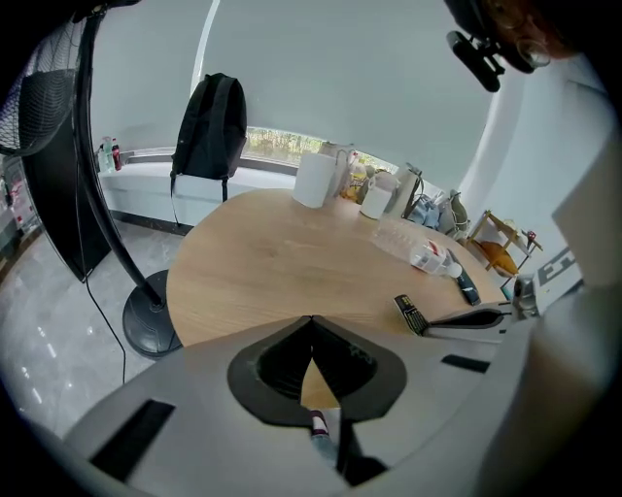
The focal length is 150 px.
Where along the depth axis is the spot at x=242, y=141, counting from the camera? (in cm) 53.8 cm
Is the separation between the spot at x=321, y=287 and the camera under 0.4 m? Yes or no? Yes
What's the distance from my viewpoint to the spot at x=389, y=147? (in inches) 24.6 in
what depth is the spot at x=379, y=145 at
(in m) 0.625 m
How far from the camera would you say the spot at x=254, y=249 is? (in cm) 20.8 cm
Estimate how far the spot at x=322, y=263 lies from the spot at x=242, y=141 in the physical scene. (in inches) 26.1 in
